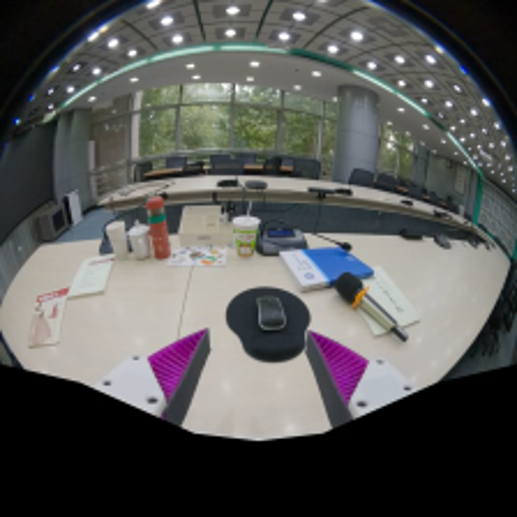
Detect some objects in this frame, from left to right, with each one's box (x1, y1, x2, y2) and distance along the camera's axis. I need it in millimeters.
- cream paper booklet: [69, 254, 115, 298]; 538 mm
- red bottle: [145, 196, 171, 258]; 602 mm
- colorful sticker sheet: [168, 247, 226, 268]; 711 mm
- beige cardboard box: [178, 205, 233, 247]; 802 mm
- black mouse pad: [226, 289, 309, 362]; 491 mm
- green and white cup: [233, 217, 261, 258]; 656 mm
- blue and white book: [279, 247, 374, 291]; 637 mm
- black microphone: [335, 272, 409, 342]; 511 mm
- cream paper booklet: [360, 265, 420, 337]; 588 mm

